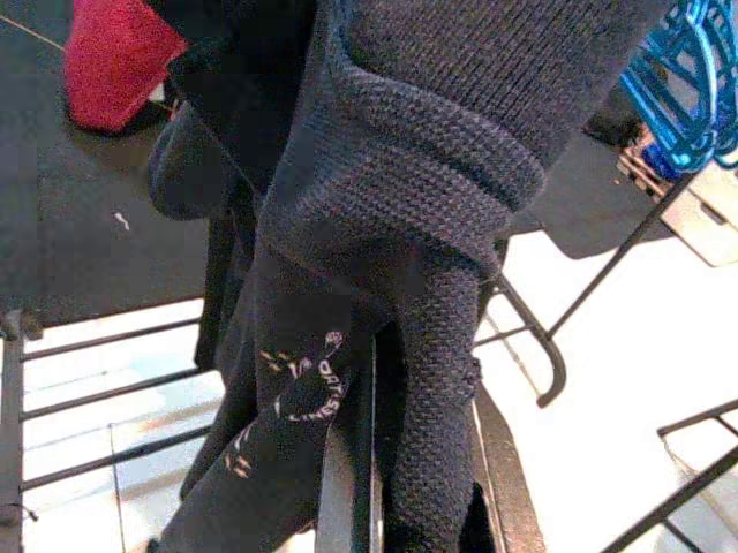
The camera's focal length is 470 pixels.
[request] Let me know the depth of point <535, 378>.
(A) 21 inches (B) 44 inches
[reply] (B) 44 inches
[request] Depth to point <286, 251>, please.
(A) 3 inches (B) 6 inches
[reply] (A) 3 inches
[request] How far is point <348, 104> from me, looking through this camera?
(A) 3 inches (B) 2 inches (C) 4 inches (D) 7 inches
[reply] (A) 3 inches
